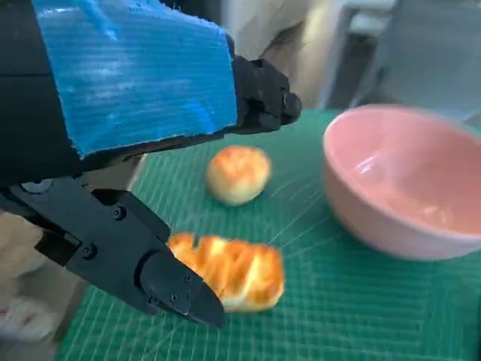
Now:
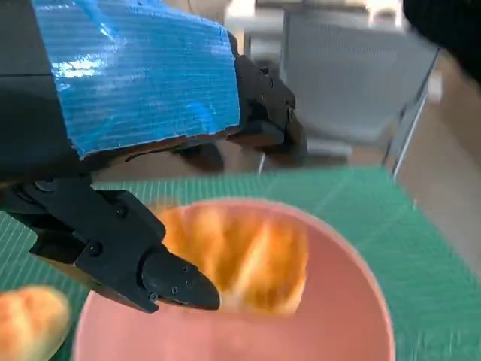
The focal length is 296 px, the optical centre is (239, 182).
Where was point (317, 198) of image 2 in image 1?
hidden
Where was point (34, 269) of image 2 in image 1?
[222, 140]
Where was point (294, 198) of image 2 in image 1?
hidden
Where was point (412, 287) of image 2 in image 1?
out of view
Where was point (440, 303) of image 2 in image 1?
out of view
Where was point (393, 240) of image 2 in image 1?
out of view
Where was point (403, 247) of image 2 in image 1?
out of view
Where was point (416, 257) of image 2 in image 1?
out of view
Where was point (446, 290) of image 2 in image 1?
out of view
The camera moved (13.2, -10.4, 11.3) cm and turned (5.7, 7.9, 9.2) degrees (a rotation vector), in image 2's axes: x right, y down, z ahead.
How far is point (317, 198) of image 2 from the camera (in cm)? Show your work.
Match in image 1: hidden, so can't triangulate
Depth by eye ≈ 43.0 cm
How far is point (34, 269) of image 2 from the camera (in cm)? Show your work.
Match in image 1: (222, 140)
Lens distortion: small
With the camera's turn undone = (222, 140) rotated by (-5.7, -7.9, -9.2) degrees = (177, 176)
Parallax in x = 177 - 34 = 143 px
Pixels from centre = 177 - 239 = -62 px
Depth = (focal length * move right - pixels from centre * move ahead) / parallax = (296 * 13.2 - (-62) * 11.3) / 143 = (3907.2 - (-700.6)) / 143 = 4607.8 / 143 = 32.2 cm
